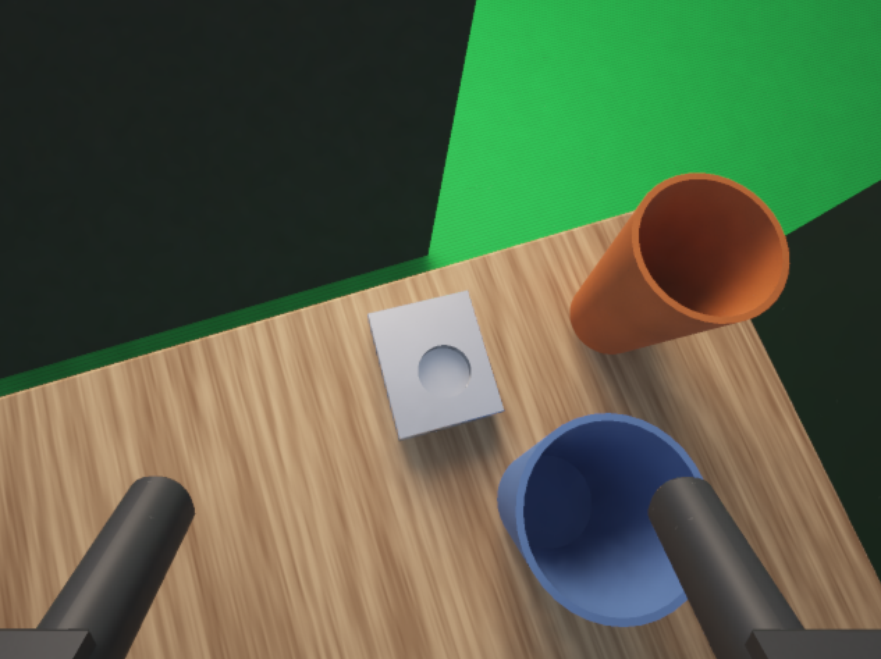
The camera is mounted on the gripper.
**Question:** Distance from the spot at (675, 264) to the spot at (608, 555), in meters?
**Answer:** 0.156

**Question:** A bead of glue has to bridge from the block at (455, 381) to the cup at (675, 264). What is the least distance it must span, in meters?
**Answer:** 0.059

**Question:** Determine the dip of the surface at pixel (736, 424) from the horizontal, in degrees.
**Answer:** 0

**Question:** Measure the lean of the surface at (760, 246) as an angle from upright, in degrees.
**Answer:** 6

